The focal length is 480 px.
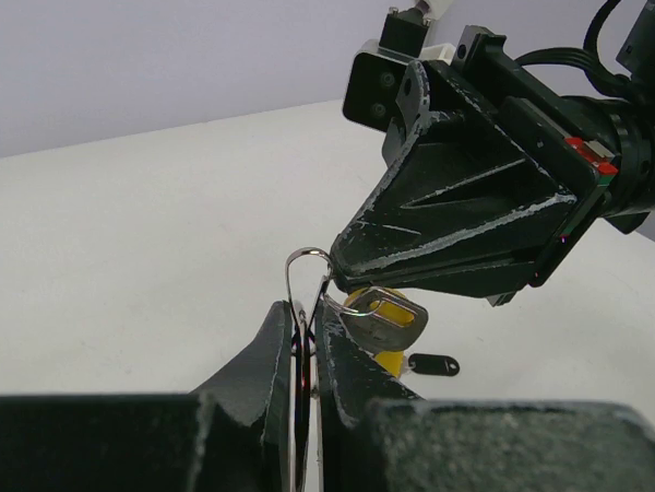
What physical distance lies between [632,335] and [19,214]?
2.235 ft

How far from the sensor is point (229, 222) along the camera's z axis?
556mm

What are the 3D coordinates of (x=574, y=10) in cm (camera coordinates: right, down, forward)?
(36.5, -34.7, 70.8)

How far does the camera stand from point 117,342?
401 millimetres

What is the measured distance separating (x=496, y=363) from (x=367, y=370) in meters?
0.397

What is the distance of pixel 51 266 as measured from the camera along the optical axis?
0.461 meters

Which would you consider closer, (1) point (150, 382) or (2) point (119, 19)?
(1) point (150, 382)

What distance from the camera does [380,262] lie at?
14.5cm

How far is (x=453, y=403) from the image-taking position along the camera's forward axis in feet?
0.110

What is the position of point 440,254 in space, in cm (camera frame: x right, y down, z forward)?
(3.6, 0.3, 15.3)

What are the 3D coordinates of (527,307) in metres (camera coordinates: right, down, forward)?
(0.216, 0.067, 0.515)

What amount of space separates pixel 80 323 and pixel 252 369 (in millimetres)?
386

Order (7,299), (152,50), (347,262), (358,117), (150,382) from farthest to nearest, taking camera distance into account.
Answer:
(152,50), (7,299), (150,382), (358,117), (347,262)

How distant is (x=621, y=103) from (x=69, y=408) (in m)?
0.246

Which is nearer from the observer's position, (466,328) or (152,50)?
(466,328)

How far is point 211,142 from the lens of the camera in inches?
27.53

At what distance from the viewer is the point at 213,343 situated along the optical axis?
0.416 meters

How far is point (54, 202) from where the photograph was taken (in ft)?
1.768

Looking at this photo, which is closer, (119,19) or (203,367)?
(203,367)

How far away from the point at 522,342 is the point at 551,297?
0.093 meters

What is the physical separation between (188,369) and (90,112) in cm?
42.9

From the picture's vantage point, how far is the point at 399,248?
0.149m

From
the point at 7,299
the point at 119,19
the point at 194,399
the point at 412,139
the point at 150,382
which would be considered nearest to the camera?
the point at 194,399
